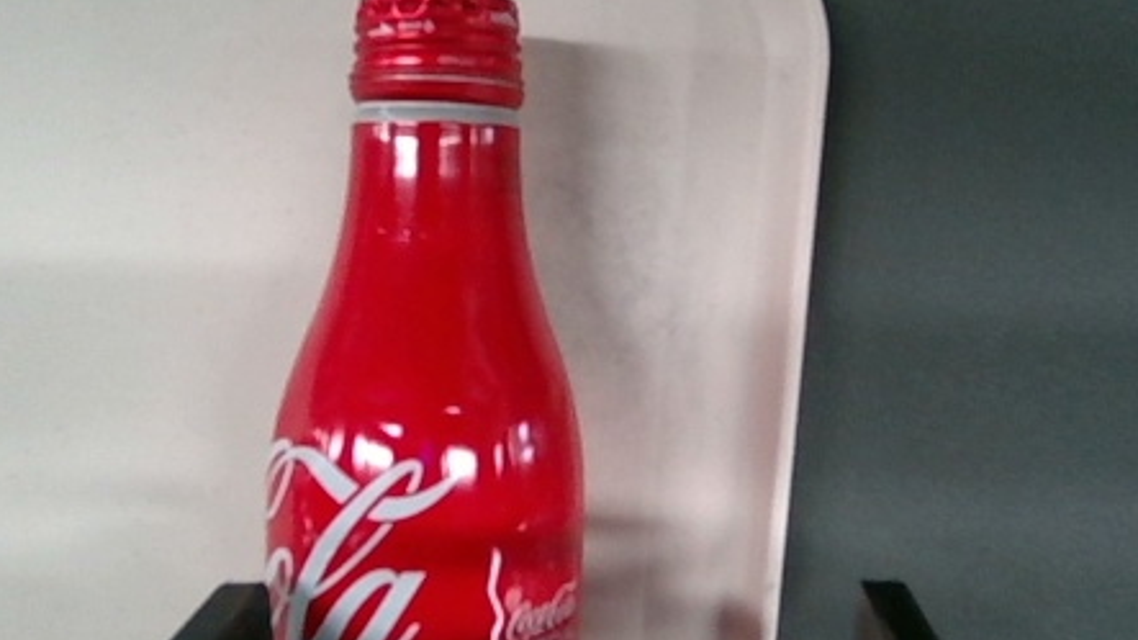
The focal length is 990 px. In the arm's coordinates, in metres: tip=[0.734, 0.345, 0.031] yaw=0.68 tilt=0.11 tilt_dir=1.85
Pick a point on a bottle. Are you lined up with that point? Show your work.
Bottle: pixel (422, 492)
Going straight down, the gripper lands at: (553, 601)
Error right in the picture ≈ -0.018 m
Error up in the picture ≈ 0.022 m
Picture right, in the arm's axes = (cos(yaw), sin(yaw)) = (cos(0.68), sin(0.68)) = (0.778, 0.629)
Picture up, in the arm's axes = (-sin(yaw), cos(yaw)) = (-0.629, 0.778)
Move = error right × picture right + error up × picture up = -0.018 × (0.778, 0.629) + 0.022 × (-0.629, 0.778) = (-0.028, 0.006) m
Target = tip + move = (0.734, 0.345) + (-0.028, 0.006) = (0.706, 0.351) m
Distance to move = √((-0.028)² + 0.006²) = 0.029 m
Lined up (within 0.02 m)? 0.029 ≥ 0.02, so no
